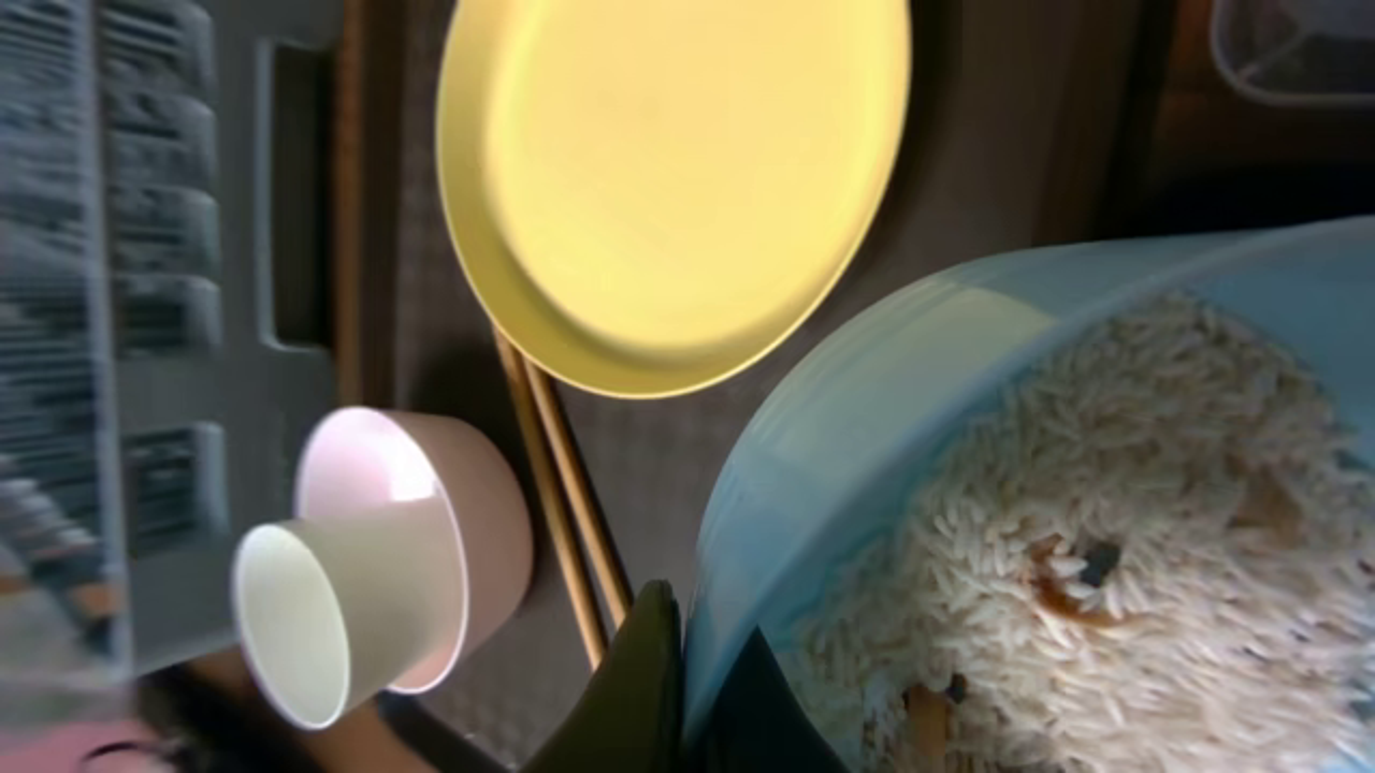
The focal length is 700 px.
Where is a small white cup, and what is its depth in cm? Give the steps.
Location: (379, 582)
Endpoints: (252, 668), (494, 449)
Size in pixels = √((494 − 252)² + (668 − 449)²) = 326 px
Actual size ≈ 12.5 cm
Distance = focal length × actual size / size in pixels = 700 × 12.5 / 326 = 26.8 cm
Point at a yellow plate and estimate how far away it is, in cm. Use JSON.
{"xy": [671, 129], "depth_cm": 23.6}
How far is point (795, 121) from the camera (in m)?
0.21
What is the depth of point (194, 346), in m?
0.33
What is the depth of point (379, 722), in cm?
39.1
